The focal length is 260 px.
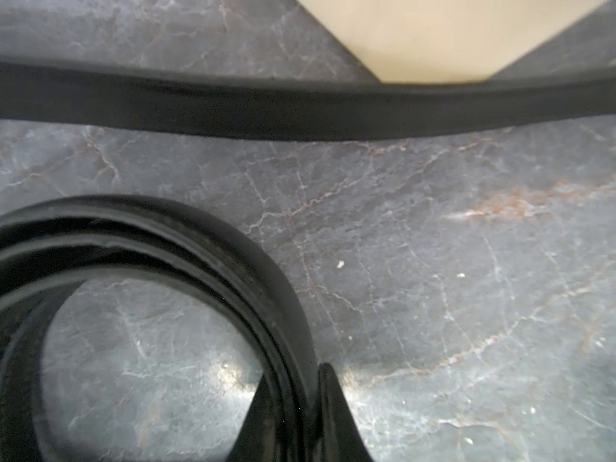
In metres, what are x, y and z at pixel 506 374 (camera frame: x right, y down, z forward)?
(0.072, 0.049, 0.096)

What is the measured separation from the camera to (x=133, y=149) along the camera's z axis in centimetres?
9.6

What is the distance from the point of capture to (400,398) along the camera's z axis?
0.114 m

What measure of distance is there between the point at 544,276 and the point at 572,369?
3.2 cm

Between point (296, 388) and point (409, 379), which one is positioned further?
point (409, 379)

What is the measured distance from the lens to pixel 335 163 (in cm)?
9.2

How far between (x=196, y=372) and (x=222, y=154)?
8.4cm

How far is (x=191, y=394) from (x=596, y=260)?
5.88 inches

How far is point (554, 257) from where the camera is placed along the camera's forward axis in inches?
3.30

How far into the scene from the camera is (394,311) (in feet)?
0.334

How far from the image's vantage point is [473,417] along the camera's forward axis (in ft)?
0.345

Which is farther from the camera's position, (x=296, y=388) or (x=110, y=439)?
(x=110, y=439)

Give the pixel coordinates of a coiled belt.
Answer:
[176, 248]

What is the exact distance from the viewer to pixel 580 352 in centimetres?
8.8

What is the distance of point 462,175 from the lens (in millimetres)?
82

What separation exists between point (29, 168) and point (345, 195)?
123mm

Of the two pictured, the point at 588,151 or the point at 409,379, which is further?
the point at 409,379

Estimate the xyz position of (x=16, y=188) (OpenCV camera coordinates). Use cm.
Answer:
(-11.5, -1.6, 9.8)
